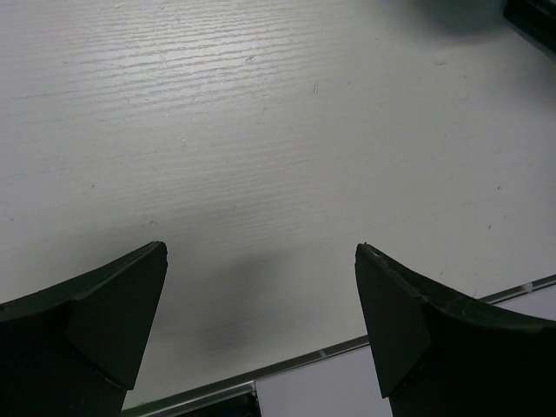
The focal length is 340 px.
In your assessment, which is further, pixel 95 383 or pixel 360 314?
pixel 360 314

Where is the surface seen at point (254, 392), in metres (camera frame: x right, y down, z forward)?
(-0.014, 0.145, 0.272)

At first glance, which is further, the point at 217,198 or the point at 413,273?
the point at 217,198

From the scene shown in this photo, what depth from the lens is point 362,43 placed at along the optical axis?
23.7 centimetres

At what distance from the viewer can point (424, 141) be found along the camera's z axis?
0.869ft

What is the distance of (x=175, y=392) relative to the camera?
0.836ft

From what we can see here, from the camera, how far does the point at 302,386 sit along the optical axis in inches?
10.95

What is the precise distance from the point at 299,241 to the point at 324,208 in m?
0.031

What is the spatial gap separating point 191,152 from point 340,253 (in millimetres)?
135

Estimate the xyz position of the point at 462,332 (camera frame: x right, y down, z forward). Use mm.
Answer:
(36, 23, 64)

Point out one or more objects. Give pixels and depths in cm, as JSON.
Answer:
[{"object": "white table", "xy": [261, 130], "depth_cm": 23.2}]

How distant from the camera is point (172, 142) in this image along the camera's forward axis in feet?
0.718

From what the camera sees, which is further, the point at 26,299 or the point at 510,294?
the point at 510,294

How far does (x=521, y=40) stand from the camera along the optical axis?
0.884ft

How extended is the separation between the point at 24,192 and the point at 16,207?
1.1 cm

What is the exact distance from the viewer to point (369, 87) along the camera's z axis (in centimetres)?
24.5

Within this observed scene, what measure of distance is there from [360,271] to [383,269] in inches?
1.21

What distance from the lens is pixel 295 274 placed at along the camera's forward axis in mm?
260
